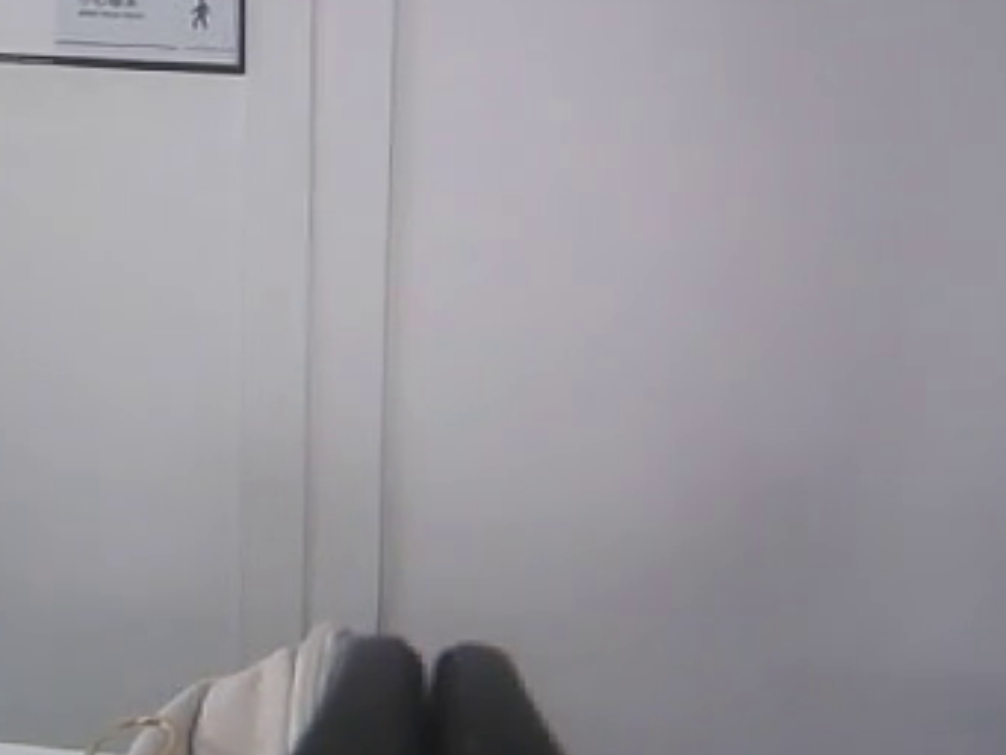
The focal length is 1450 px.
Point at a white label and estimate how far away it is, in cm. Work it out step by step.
Pixel: (119, 13)
Endpoints: (58, 10), (238, 19)
Size in pixels = √((238 - 58)² + (19 - 10)²) = 180 px
Actual size ≈ 14.7 cm
Depth = focal length · actual size / size in pixels = 1450 · 14.7 / 180 = 118.4 cm
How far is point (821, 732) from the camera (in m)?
1.18
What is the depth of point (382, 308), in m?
1.17
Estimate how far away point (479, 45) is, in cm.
111.3
